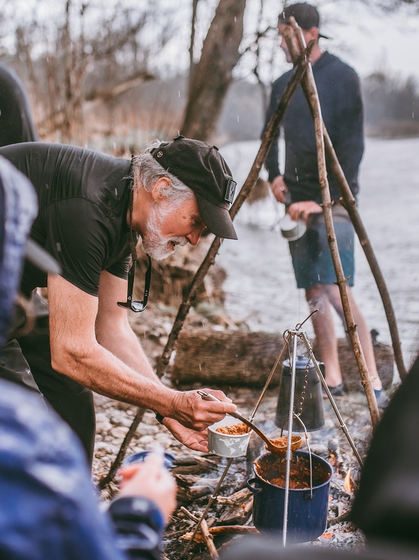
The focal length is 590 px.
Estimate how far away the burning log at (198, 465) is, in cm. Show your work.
Endpoints: (174, 464), (218, 465)
Real size: about 27.7 cm
Apparent size = sqrt((218 - 174)^2 + (465 - 464)^2) = 44 px
Distance from the camera = focal length * real size / apparent size = 590 * 27.7 / 44 = 371.4 cm
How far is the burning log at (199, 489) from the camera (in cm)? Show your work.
Endpoints: (175, 476), (218, 479)
Real size: about 24.9 cm
Apparent size = sqrt((218 - 175)^2 + (479 - 476)^2) = 43 px
Distance from the camera = focal length * real size / apparent size = 590 * 24.9 / 43 = 341.7 cm
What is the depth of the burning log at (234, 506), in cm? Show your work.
Endpoints: (244, 487), (232, 524)
Real size: about 20.9 cm
Apparent size = sqrt((244 - 232)^2 + (524 - 487)^2) = 39 px
Distance from the camera = focal length * real size / apparent size = 590 * 20.9 / 39 = 316.2 cm
